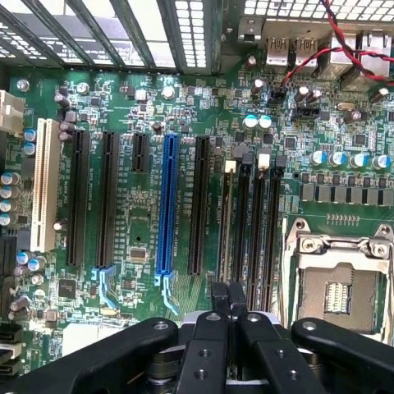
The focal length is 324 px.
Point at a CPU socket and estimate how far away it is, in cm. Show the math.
Pixel: (337, 284)
Endpoints: (294, 277), (391, 284)
Span in the image = √((391 − 294)² + (284 − 277)²) = 97 px
Physical span ≈ 6.2 cm
Distance = focal length × physical span ÷ span in the image = 324 × 6.2 ÷ 97 = 20.7 cm
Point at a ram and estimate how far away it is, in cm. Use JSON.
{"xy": [225, 224], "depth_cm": 21.3}
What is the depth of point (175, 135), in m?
0.20
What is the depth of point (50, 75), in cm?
21.8
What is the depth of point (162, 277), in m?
0.21
